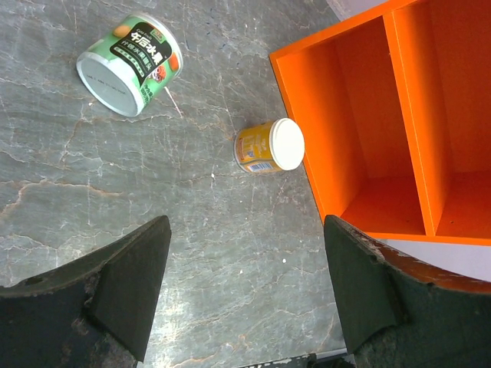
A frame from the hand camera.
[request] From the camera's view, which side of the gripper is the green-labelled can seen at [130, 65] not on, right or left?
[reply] Right.
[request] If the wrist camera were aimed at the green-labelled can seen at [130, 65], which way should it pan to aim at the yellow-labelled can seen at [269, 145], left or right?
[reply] Right.
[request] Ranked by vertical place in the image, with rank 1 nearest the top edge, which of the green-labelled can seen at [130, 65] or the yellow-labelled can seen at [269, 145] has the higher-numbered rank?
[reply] The yellow-labelled can.
